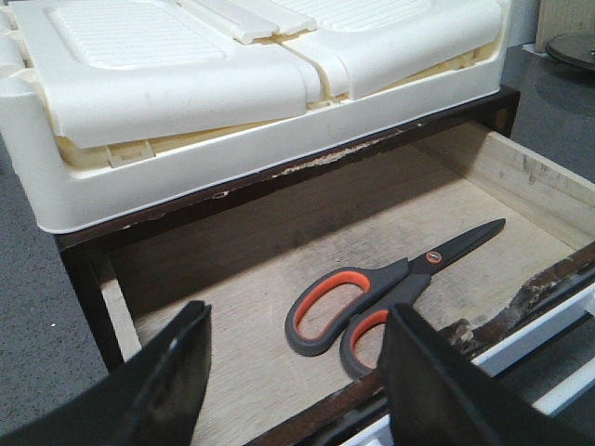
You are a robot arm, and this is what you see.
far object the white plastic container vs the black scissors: The black scissors
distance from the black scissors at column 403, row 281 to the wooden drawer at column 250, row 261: 10.9cm
